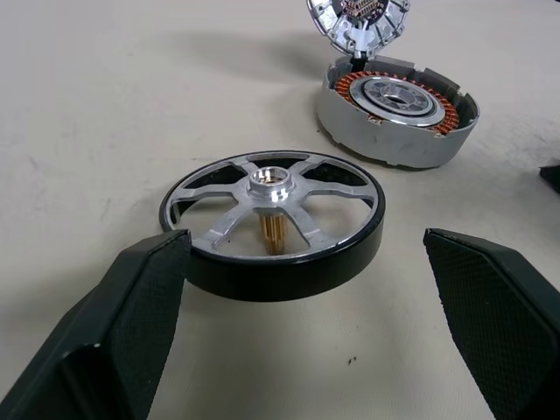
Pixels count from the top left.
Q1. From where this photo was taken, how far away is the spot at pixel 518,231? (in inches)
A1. about 6.8in

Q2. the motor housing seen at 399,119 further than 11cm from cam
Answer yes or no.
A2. yes

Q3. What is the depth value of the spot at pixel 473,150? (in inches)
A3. about 8.6in

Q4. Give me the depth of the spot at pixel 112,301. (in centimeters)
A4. about 6.2cm

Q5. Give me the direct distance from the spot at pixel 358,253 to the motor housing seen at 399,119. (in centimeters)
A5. about 10.9cm

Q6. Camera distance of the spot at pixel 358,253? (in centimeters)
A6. about 11.1cm

